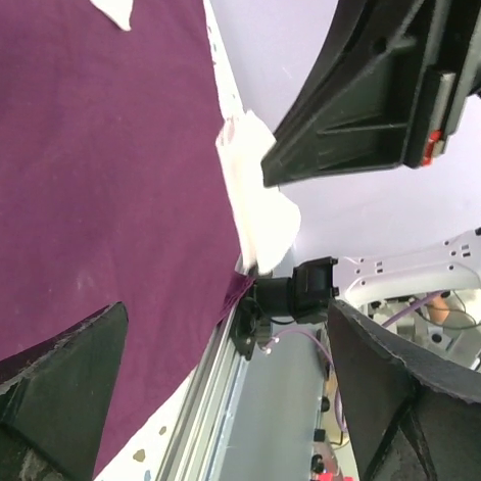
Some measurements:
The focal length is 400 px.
* **the purple cloth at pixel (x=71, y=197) offset from the fingertips along pointing direction:** 15.0 cm.
* **the purple cloth L-R distance from jaws:** Left 12.9 cm.
